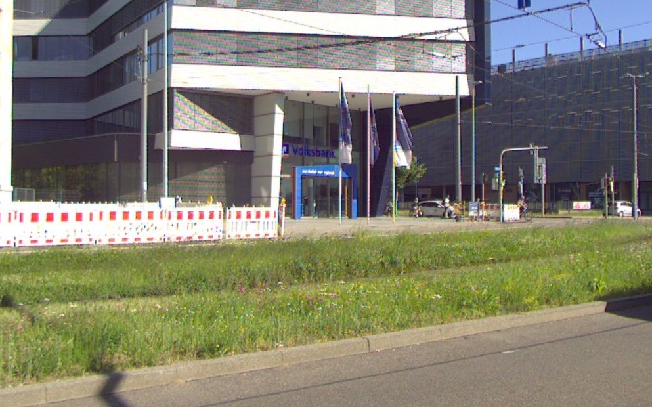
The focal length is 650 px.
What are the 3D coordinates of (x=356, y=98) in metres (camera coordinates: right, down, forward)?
(2.24, -7.63, 49.03)

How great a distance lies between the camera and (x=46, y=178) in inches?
1907

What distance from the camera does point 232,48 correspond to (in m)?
41.9

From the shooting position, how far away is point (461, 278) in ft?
28.6

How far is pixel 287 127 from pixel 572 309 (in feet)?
131

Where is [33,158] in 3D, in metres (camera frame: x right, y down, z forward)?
(-23.14, -3.38, 49.06)

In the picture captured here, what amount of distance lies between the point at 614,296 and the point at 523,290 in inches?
70.3

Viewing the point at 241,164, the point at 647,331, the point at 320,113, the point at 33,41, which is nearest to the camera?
the point at 647,331

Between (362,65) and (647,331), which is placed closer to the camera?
(647,331)

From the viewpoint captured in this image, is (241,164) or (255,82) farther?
(241,164)

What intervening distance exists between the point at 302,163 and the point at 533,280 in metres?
36.0

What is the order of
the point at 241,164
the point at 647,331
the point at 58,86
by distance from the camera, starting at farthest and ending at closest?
the point at 58,86
the point at 241,164
the point at 647,331

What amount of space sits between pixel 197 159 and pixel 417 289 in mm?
37544

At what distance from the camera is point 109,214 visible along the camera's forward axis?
1834 cm

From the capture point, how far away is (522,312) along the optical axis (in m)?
7.88

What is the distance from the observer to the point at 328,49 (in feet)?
142

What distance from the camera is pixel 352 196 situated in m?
48.5

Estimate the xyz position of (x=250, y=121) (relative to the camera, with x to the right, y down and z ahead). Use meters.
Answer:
(-5.33, -5.49, 44.68)

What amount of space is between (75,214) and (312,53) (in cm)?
2798

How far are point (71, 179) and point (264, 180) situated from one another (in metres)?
14.5

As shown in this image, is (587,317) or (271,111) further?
(271,111)

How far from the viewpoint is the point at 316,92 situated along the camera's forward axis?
46217mm

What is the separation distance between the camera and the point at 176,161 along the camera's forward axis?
144 feet
